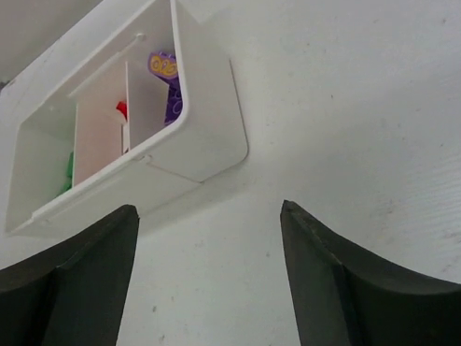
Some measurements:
**Question:** gap between jaw tips and the purple lego @ x=164, y=65 (metres)? No need to be exact.
**Answer:** 0.23 metres

